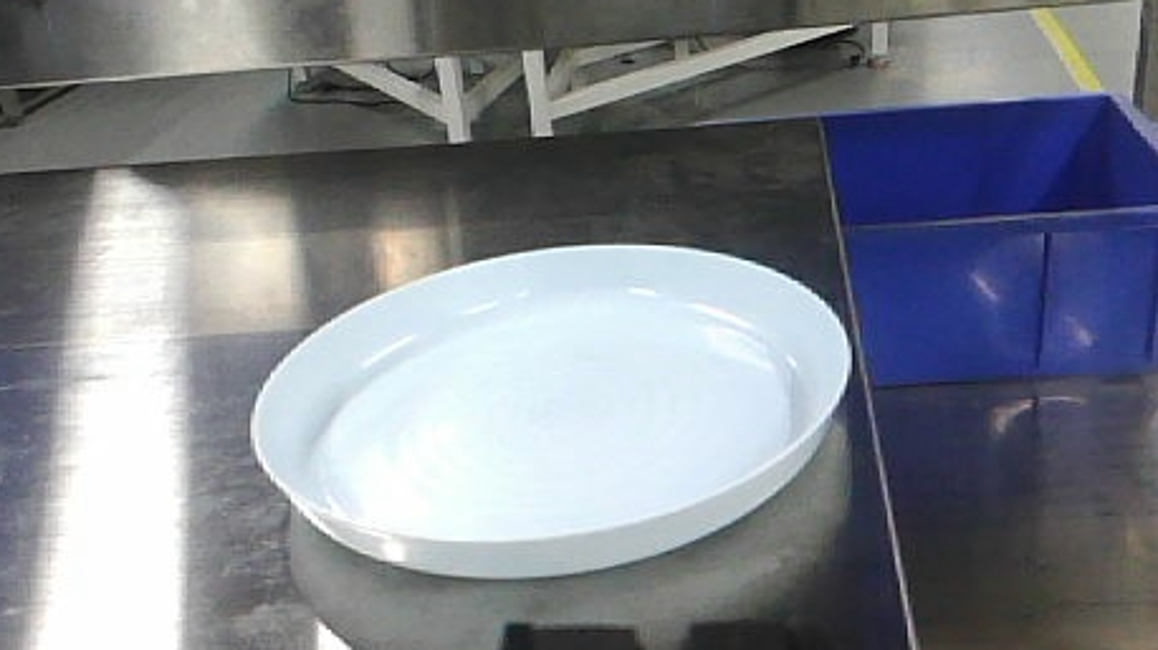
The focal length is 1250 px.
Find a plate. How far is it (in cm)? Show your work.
Location: (572, 408)
Opposite edges: (257, 449), (849, 375)
Span in pixels = sqrt((849 - 257)**2 + (449 - 375)**2) = 597 px
True span ~ 17.4 cm
Distance = focal length * true span / span in pixels = 1250 * 17.4 / 597 = 36.4 cm
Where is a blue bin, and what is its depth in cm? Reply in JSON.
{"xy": [1022, 236], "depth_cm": 110.5}
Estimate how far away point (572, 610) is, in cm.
31.4
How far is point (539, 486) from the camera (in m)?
0.364
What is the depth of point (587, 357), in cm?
42.8
